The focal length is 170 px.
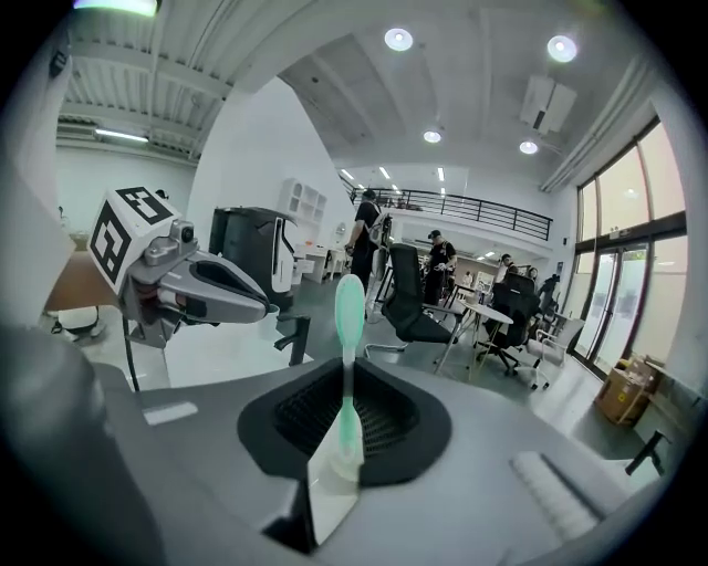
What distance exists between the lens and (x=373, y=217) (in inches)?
71.68

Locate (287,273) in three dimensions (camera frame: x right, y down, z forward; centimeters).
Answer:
(-69.1, -5.8, 173.7)

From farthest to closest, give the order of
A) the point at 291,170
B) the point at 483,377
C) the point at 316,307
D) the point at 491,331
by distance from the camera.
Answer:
the point at 291,170
the point at 316,307
the point at 491,331
the point at 483,377

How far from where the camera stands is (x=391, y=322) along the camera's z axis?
3.846 ft

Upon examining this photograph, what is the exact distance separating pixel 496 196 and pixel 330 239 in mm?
5331

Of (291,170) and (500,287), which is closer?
(500,287)

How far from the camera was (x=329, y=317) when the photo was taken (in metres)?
2.037

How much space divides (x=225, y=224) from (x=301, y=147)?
2.240 meters

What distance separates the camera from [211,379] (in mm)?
321

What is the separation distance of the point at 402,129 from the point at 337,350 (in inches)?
259.77

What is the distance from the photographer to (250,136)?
171.1cm

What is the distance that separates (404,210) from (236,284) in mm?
5927

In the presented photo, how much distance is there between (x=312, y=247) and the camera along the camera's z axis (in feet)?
10.666

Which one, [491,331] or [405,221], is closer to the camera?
[491,331]

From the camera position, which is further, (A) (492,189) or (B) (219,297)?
(A) (492,189)

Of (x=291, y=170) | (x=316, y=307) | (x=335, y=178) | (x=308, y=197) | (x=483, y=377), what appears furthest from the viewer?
(x=335, y=178)

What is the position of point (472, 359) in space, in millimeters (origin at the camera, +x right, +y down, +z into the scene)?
(1399, 932, 1570)

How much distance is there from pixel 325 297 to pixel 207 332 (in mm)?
2260

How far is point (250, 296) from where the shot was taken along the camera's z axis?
0.155m

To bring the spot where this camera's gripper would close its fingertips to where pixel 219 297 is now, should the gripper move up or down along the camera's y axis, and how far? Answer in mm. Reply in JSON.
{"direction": "up", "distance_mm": 36}

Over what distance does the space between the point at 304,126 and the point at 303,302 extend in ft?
10.608

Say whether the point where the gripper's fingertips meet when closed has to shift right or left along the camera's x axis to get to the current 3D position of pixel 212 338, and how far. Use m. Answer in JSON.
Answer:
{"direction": "left", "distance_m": 0.476}

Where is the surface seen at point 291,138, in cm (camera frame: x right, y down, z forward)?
(-104.7, -246.3, 233.8)

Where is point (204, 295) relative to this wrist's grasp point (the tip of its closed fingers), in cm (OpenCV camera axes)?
(-12.0, -3.9, 1.0)

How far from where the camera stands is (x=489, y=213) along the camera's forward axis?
4.139m

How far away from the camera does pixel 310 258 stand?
348.1 cm

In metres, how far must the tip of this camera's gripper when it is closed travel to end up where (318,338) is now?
1.554
